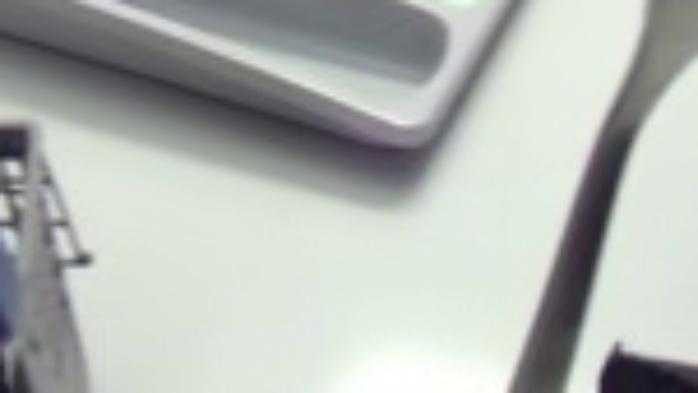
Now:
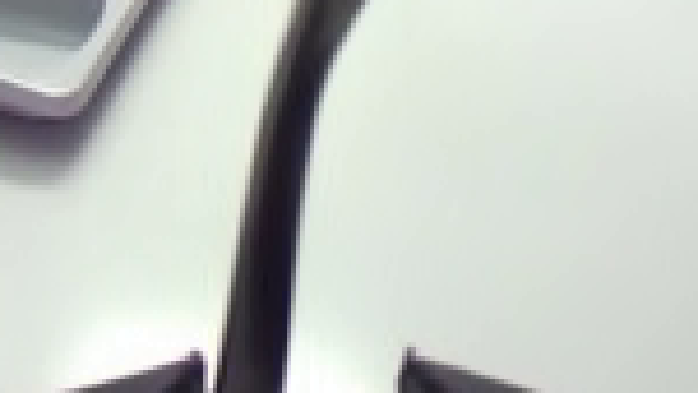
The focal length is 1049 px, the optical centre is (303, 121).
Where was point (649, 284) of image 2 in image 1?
out of view
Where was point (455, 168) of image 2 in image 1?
out of view
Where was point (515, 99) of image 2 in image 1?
out of view
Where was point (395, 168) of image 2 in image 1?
out of view
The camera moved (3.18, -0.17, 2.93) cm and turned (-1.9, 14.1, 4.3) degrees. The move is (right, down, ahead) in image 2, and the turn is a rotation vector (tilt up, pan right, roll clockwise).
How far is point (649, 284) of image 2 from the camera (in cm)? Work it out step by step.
Match in image 1: out of view, so can't triangulate
Estimated depth ≈ 40.1 cm
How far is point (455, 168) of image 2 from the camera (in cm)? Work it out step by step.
Match in image 1: out of view, so can't triangulate
Estimated depth ≈ 44.2 cm
